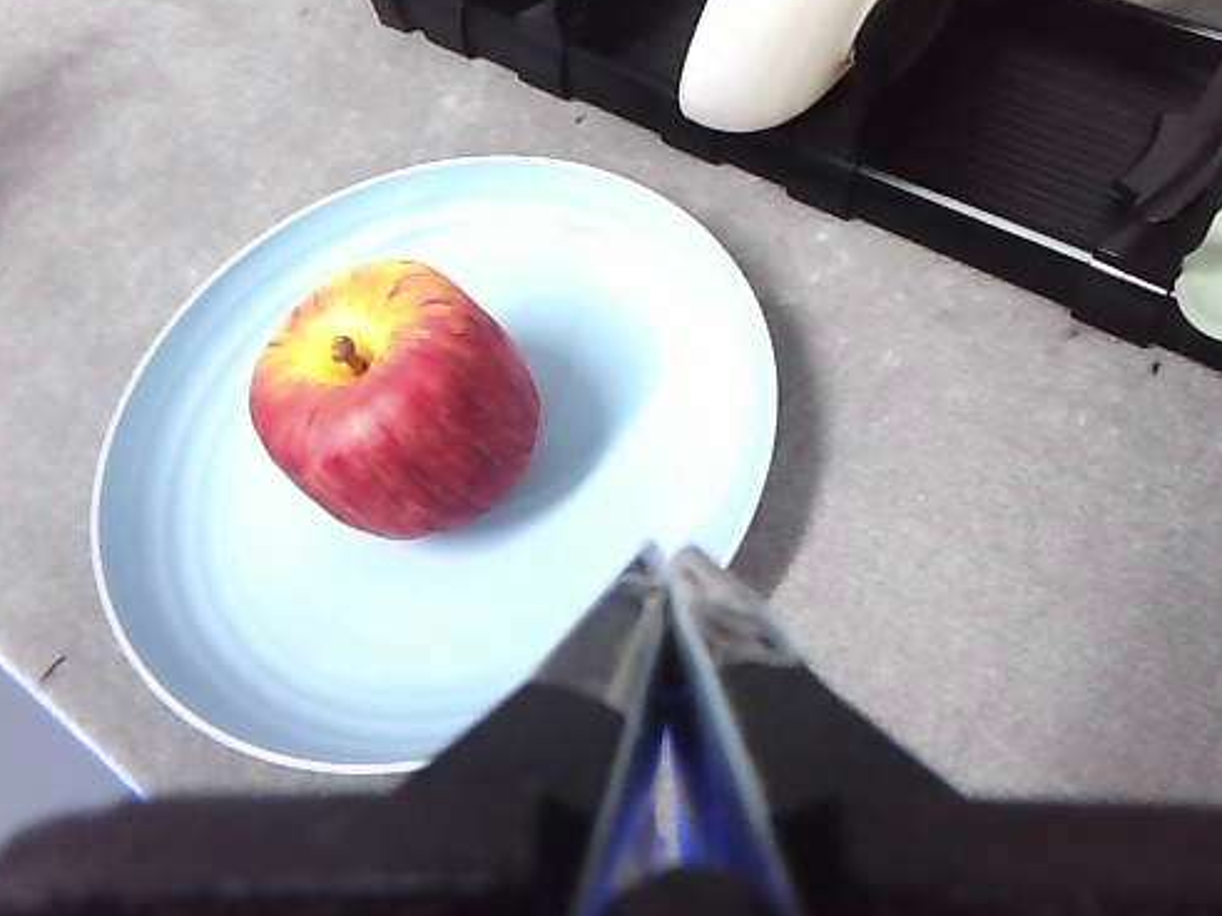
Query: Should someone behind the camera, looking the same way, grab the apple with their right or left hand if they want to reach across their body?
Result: right
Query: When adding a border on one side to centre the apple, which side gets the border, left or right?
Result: left
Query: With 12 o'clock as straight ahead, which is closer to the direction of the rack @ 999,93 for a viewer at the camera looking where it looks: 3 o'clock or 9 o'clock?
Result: 3 o'clock
